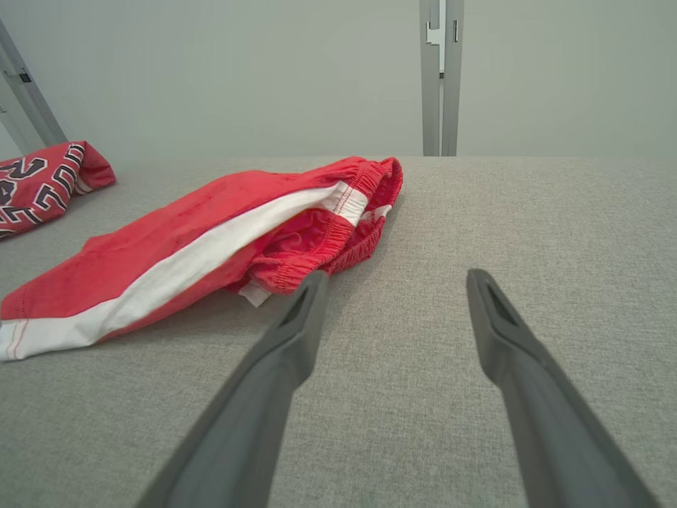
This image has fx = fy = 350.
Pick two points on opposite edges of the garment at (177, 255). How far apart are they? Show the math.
Physical size ≈ 31.5 cm
Edges: (5, 298), (394, 202)
Apparent size = √((394 - 5)² + (298 - 202)²) = 401 px
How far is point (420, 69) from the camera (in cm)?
68.2
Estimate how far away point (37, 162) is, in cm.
39.7
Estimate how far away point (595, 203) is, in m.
0.33
